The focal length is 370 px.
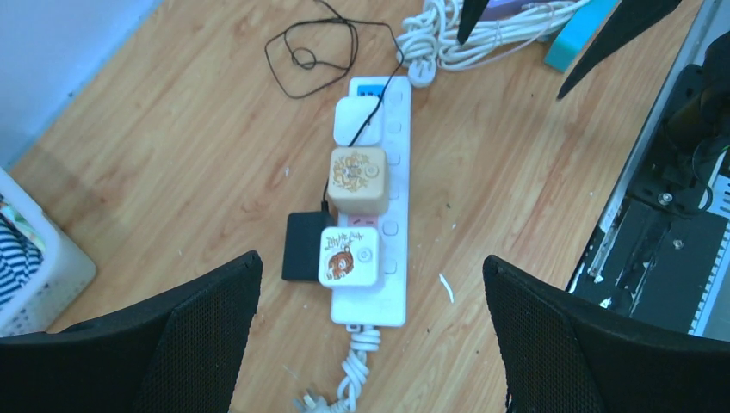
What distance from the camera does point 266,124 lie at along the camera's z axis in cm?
50.1

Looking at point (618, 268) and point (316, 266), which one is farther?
point (618, 268)

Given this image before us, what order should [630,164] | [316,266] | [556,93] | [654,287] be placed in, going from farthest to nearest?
[556,93] → [630,164] → [654,287] → [316,266]

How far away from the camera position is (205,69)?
0.538 meters

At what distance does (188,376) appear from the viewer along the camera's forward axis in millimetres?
91

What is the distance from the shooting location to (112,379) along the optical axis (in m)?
0.064

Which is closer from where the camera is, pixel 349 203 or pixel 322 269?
pixel 322 269

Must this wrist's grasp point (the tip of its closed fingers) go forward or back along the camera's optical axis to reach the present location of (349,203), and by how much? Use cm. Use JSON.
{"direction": "forward", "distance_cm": 22.4}

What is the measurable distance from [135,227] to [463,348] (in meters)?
0.428

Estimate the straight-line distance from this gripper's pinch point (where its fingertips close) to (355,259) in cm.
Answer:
19.7

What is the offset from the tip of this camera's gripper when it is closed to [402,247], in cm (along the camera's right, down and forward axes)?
(3.4, 2.2, 25.4)

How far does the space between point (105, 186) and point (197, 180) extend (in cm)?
13.1

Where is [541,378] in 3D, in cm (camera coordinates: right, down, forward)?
(4.4, 4.3, 9.4)

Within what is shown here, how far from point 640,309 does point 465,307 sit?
0.595ft

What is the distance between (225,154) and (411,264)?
0.930 feet

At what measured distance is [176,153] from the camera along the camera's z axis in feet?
1.642

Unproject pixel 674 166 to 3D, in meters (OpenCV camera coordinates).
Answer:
(0.347, -0.050, 0.421)

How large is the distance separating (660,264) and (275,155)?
1.529 feet

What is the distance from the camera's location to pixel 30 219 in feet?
1.216

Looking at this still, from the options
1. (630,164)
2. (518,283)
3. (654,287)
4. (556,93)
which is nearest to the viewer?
(518,283)

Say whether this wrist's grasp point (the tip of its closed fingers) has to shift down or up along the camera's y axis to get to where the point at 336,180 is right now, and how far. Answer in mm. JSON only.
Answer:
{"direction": "up", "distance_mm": 48}

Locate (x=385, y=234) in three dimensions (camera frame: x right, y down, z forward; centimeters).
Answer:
(1.5, 2.6, 40.9)

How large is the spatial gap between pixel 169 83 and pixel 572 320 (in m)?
0.605

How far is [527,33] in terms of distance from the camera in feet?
1.540

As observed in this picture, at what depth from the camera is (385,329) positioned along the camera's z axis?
409 mm

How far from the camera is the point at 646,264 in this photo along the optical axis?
40.1cm

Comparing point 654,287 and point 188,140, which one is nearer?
point 654,287
